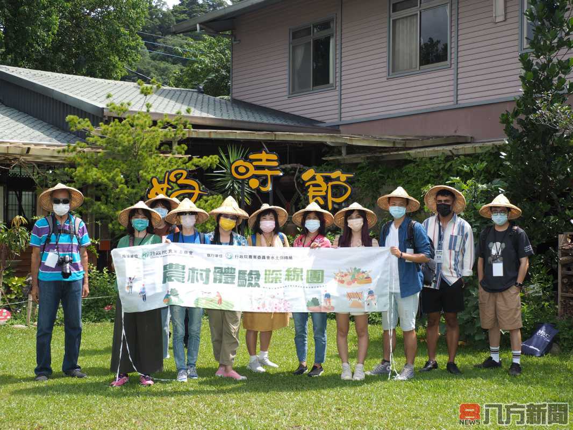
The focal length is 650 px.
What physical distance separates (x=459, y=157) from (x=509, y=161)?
2275mm

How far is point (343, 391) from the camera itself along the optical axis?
20.5ft

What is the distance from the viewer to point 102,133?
10.7 m

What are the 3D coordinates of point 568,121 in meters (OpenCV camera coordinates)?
(3.67, -1.21, 8.39)

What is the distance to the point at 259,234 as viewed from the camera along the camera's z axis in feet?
23.8

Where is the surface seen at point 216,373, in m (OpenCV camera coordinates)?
(-0.75, 1.71, 6.95)

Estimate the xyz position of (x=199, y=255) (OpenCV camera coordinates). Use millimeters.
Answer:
(-930, 432, 6867)

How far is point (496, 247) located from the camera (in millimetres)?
7312

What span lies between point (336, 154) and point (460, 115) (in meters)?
2.92

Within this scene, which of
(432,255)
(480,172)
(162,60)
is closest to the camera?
(432,255)

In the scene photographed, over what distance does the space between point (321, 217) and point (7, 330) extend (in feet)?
19.3

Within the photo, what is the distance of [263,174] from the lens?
10.4 m

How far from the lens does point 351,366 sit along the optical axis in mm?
7520

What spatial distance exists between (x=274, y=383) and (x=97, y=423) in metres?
1.96

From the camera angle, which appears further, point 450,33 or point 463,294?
point 450,33

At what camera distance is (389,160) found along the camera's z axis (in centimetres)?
1326

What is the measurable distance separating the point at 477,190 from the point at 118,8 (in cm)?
2404

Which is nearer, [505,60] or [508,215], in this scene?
[508,215]

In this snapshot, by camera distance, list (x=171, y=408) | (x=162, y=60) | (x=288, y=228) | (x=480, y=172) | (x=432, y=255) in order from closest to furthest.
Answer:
(x=171, y=408) < (x=432, y=255) < (x=480, y=172) < (x=288, y=228) < (x=162, y=60)

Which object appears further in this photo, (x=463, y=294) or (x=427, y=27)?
(x=427, y=27)

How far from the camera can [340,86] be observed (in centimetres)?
1609

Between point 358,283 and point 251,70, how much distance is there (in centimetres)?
1256

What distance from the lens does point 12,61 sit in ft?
86.0
